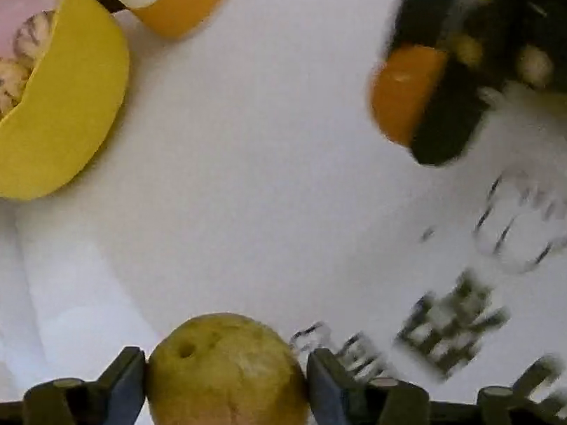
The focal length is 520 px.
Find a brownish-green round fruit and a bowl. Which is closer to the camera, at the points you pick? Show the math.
Brownish-green round fruit: at (227, 397), depth ≈ 13.8 cm
Bowl: at (61, 99), depth ≈ 31.7 cm
Compare the depths: 13.8 < 31.7
Closer to the camera: brownish-green round fruit
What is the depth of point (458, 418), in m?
0.095
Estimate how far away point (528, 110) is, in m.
0.182
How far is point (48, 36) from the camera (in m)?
0.291
